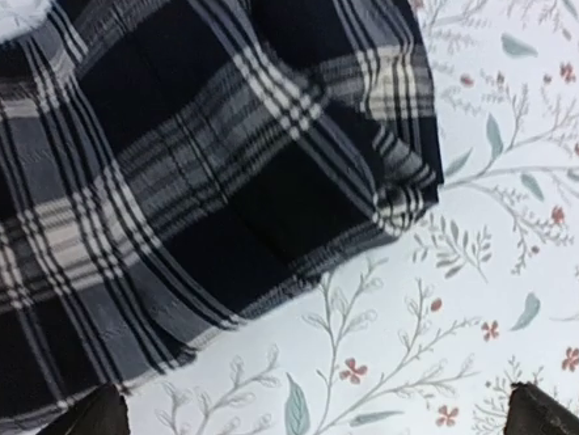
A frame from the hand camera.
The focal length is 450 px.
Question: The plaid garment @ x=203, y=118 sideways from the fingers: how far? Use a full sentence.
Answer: The TCP must translate sideways to align with the plaid garment @ x=203, y=118, by 43 millimeters to the left.

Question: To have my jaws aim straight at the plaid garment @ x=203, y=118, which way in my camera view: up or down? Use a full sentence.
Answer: Seen from the hand camera, aiming at the plaid garment @ x=203, y=118 calls for a shift up.

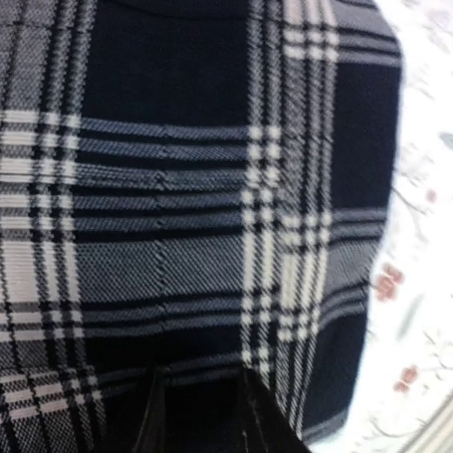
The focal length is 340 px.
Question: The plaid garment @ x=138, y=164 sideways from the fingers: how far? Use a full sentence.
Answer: The TCP must translate sideways to align with the plaid garment @ x=138, y=164, by 17 millimeters to the left.

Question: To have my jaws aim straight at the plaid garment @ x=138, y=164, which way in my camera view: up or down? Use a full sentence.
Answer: Seen from the hand camera, aiming at the plaid garment @ x=138, y=164 calls for a shift up.

